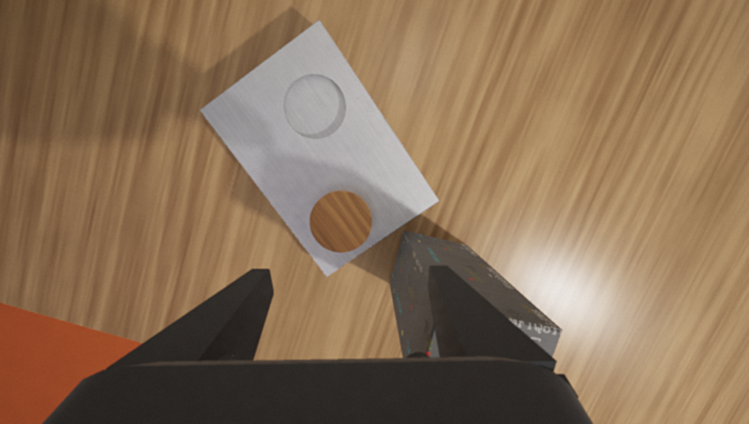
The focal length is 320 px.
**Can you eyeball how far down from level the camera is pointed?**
80°.

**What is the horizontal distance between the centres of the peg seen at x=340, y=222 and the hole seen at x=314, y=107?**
69mm.

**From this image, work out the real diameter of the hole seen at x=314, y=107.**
37mm.

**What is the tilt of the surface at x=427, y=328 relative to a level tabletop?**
90°.

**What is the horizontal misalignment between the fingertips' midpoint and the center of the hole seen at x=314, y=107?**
76mm.

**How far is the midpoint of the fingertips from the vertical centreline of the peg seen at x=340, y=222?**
11mm.

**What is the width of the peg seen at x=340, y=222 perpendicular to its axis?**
38mm.

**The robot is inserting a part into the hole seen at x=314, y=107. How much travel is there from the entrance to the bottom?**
5mm.

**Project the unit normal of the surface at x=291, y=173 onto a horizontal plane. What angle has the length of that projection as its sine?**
0°.

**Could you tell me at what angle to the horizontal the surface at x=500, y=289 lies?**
90°.

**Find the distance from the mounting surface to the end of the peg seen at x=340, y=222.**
7mm.

